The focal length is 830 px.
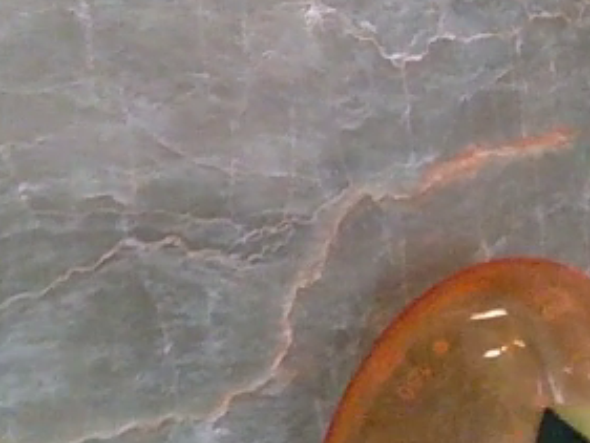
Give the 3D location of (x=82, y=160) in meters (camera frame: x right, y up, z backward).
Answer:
(-0.039, 0.011, -0.150)

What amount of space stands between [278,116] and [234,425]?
0.215 ft

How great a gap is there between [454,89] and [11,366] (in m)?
0.12

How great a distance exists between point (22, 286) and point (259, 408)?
6.0 centimetres

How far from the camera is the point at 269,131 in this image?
0.563ft

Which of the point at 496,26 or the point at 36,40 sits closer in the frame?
the point at 36,40

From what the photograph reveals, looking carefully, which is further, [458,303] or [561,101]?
[561,101]

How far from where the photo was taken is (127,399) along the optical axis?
16.3 centimetres

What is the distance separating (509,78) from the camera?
20.9 cm

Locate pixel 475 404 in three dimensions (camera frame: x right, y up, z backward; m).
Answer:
(0.044, -0.045, -0.211)

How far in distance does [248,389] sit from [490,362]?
0.06 m

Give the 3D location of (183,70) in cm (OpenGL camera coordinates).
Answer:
(-2.2, 3.0, -15.8)

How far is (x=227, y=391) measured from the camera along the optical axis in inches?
6.90

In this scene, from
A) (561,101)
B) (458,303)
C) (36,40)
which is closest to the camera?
(36,40)

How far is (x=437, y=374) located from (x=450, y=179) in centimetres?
4.6

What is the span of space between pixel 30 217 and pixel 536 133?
0.13 m

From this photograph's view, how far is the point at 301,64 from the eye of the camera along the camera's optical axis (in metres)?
0.17

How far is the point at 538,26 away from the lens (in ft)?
0.70

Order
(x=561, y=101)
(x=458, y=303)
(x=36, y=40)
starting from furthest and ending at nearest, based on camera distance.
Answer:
1. (x=561, y=101)
2. (x=458, y=303)
3. (x=36, y=40)

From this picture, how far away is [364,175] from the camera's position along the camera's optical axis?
0.19m

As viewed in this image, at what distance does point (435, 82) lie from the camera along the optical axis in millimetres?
195

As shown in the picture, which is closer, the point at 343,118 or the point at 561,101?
the point at 343,118

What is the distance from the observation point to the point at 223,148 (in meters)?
0.17
